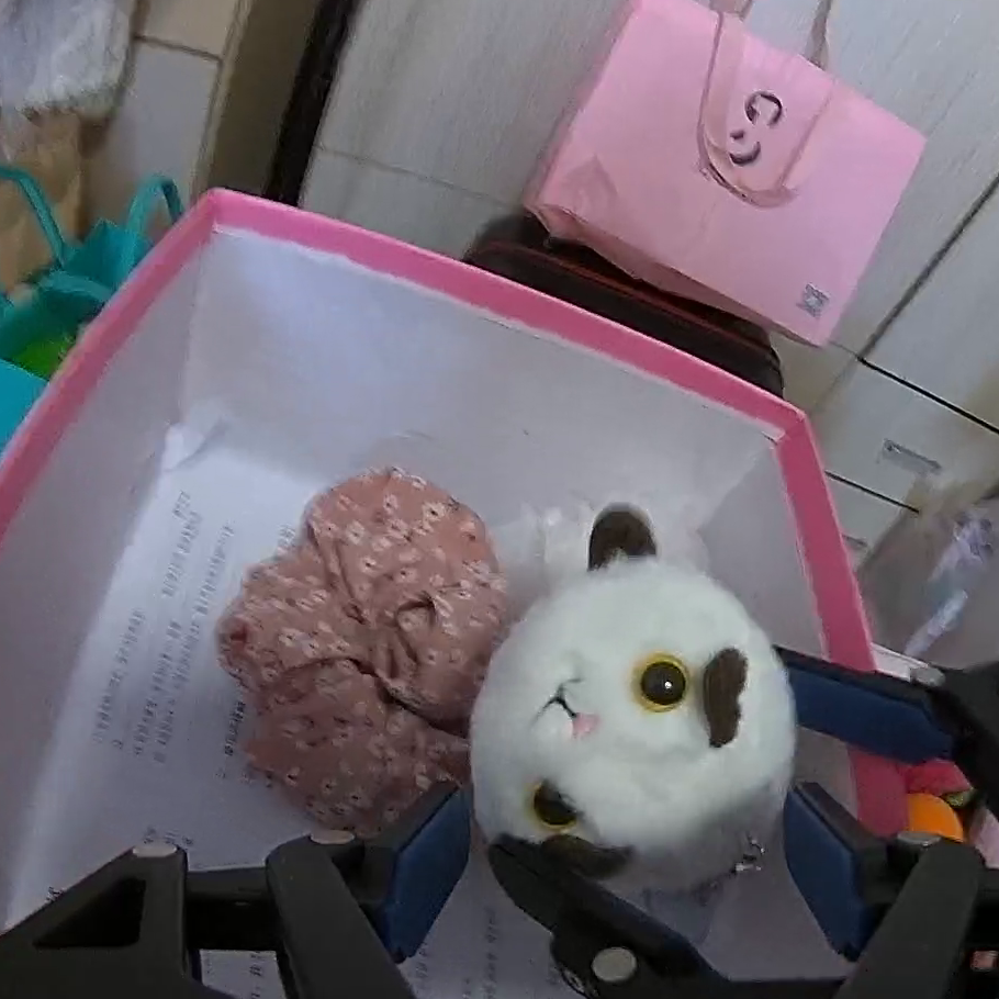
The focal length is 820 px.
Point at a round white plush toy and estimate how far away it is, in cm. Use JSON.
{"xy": [635, 722], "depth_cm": 14.5}
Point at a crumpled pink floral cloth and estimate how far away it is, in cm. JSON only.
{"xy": [360, 646], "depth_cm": 21.7}
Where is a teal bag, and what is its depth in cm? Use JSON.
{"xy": [31, 327], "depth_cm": 64.4}
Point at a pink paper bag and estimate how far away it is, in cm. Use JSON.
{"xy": [722, 163], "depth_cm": 66.3}
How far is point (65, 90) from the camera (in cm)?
62.9
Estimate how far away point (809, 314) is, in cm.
73.8
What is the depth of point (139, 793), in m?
0.195
